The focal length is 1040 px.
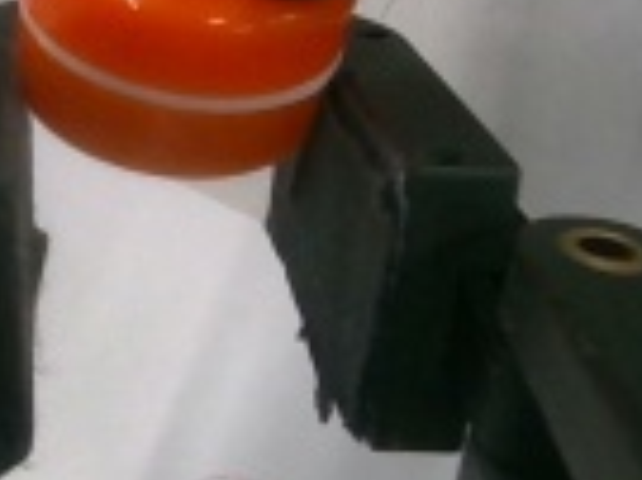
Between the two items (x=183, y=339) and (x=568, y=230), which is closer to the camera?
(x=568, y=230)

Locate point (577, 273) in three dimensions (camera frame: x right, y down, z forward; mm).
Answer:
(17, 2, 77)

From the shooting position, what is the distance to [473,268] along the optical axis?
83 mm

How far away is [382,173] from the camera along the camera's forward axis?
80mm

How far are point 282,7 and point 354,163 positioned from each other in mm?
14

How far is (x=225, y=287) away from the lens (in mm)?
176

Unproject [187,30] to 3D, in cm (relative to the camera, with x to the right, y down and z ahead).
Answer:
(-1.0, -1.5, 7.5)

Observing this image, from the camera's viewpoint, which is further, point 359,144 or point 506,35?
point 506,35

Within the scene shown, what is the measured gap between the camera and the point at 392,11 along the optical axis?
215 millimetres

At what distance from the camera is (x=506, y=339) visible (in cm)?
8.0

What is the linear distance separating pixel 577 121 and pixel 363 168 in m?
0.13

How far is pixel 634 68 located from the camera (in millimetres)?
217

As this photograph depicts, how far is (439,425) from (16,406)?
0.113 feet

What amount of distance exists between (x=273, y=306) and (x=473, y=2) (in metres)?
0.08

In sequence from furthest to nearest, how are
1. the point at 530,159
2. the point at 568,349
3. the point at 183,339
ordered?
1. the point at 530,159
2. the point at 183,339
3. the point at 568,349

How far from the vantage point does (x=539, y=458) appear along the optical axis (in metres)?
0.08

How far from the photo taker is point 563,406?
7.1cm

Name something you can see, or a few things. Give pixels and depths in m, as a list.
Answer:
- orange stamp (173, 35): 0.075 m
